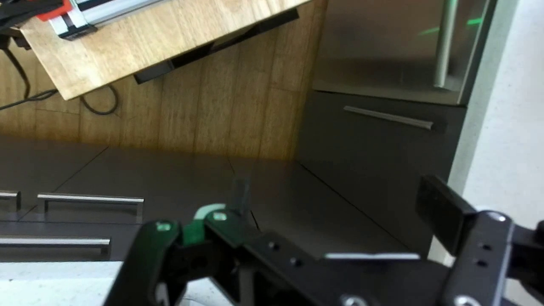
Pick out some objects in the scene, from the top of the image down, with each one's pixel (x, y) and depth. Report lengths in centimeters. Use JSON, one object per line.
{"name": "wooden table", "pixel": [153, 35], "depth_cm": 42.8}
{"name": "dark gray kitchen cabinet", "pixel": [374, 152], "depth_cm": 73.5}
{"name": "dark gray kitchen cabinet", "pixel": [29, 167], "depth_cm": 78.2}
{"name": "dark gray kitchen cabinet", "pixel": [173, 186], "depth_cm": 78.0}
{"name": "dark gray kitchen cabinet", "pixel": [286, 199], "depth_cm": 79.4}
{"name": "dark gray kitchen cabinet", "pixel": [20, 241], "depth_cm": 39.8}

